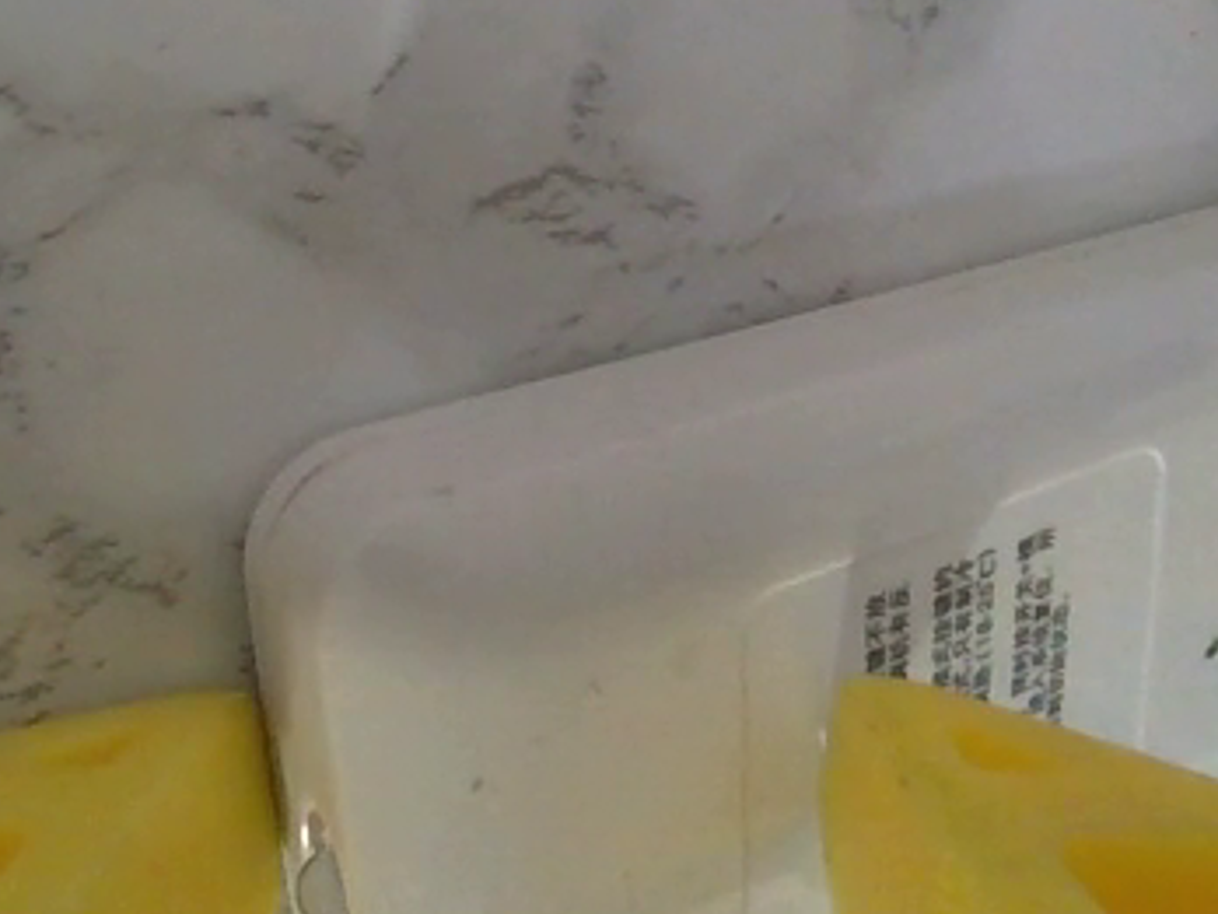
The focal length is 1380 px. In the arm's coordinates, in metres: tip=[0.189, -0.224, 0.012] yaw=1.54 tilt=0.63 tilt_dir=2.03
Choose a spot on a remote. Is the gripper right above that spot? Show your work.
Remote: pixel (603, 604)
Where the gripper would land: (541, 743)
Offset right in the image ≈ -0.002 m
Offset up in the image ≈ 0.016 m
Image right, in the arm's axes = (cos(yaw), sin(yaw)) = (cos(1.54), sin(1.54)) = (0.031, 1.000)
Image up, in the arm's axes = (-sin(yaw), cos(yaw)) = (-1.000, 0.031)
Move = offset right × image right + offset up × image up = -0.002 × (0.031, 1.000) + 0.016 × (-1.000, 0.031) = (-0.016, -0.002) m
Target = tip + move = (0.189, -0.224) + (-0.016, -0.002) = (0.173, -0.226) m
Length of the move = √((-0.016)² + (-0.002)²) = 0.016 m
Lined up (within 0.02 m)? 0.016 < 0.02, so yes
